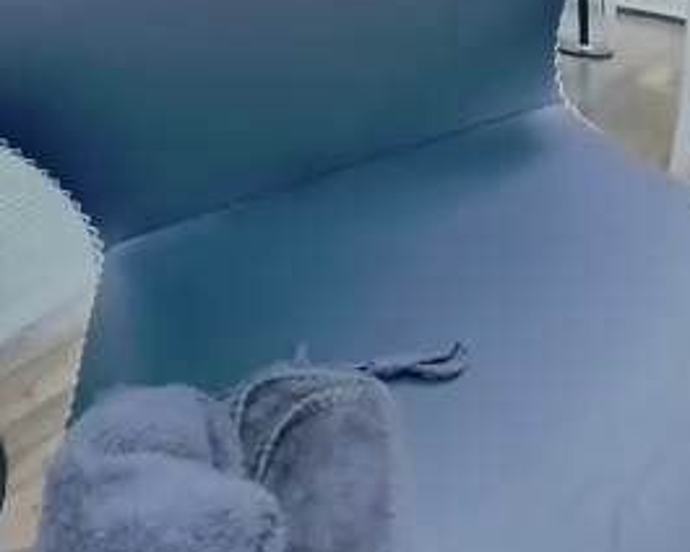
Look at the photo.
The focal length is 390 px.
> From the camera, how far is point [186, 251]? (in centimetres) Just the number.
23
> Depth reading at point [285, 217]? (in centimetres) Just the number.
24
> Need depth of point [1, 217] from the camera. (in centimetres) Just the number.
75
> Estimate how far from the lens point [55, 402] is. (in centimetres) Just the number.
66
